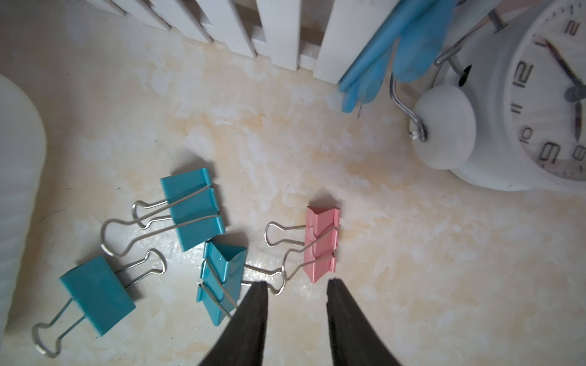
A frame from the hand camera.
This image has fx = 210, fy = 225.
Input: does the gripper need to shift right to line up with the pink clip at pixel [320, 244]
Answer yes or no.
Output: Yes.
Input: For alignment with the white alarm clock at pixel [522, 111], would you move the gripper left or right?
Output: Confirmed: right.
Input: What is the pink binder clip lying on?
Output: It is lying on a pale, mottled beige surface.
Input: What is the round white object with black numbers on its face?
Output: It is an alarm clock.
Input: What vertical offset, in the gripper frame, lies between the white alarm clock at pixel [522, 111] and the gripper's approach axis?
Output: It's 6.9cm up.
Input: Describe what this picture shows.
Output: Seen from above, three teal binder clips and one pink binder clip lie on a pale mottled surface, with a white alarm clock, a white slatted object and some blue items near the edges and dark gripper fingers at the bottom.
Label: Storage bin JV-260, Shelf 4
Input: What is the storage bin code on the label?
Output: JV-260
